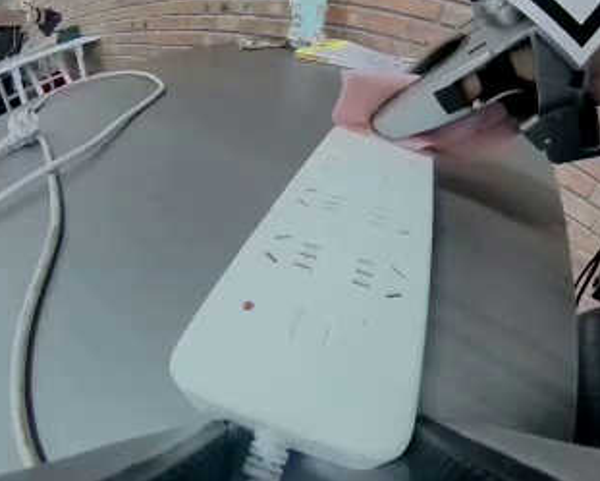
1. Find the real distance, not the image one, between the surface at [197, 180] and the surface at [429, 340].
They're about 191 millimeters apart.
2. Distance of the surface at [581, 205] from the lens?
Its depth is about 538 millimeters.
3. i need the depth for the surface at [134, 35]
Its depth is about 1188 millimeters.
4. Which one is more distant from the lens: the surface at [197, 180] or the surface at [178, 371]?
Probably the surface at [197, 180].
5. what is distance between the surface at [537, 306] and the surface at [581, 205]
Close to 673 millimeters.
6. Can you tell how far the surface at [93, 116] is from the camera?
Somewhere near 327 millimeters.
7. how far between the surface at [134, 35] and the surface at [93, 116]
Best guess: 1310 millimeters.
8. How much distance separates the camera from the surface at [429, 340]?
Depth: 128 millimeters.
